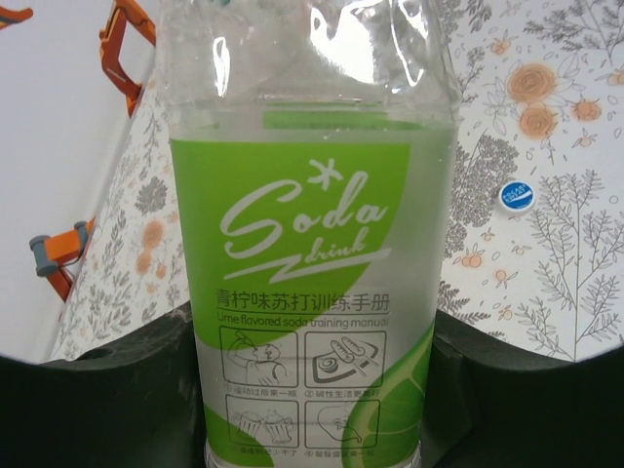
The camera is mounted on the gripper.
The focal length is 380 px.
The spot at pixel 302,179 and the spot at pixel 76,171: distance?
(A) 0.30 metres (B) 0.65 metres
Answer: (B)
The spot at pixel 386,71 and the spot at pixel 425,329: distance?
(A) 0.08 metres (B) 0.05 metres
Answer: (B)
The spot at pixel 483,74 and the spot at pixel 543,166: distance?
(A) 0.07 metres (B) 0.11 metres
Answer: (B)
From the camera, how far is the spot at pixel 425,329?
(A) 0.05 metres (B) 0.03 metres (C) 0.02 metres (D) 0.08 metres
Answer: (D)
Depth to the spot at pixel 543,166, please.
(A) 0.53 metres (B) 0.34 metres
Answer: (B)
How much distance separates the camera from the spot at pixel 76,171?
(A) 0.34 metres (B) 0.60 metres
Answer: (B)
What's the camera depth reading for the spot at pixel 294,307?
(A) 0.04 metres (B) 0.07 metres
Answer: (B)
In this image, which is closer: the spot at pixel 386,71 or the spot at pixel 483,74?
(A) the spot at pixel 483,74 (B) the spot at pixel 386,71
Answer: (B)
